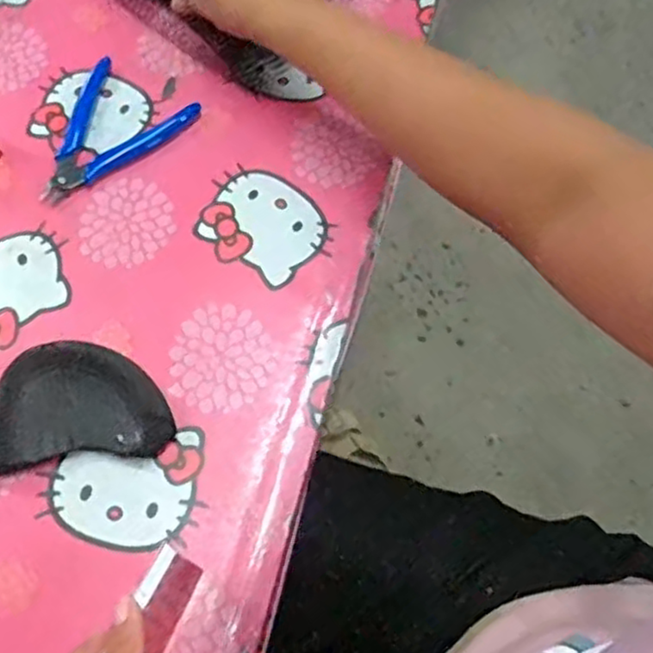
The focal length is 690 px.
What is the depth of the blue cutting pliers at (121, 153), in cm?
48.0
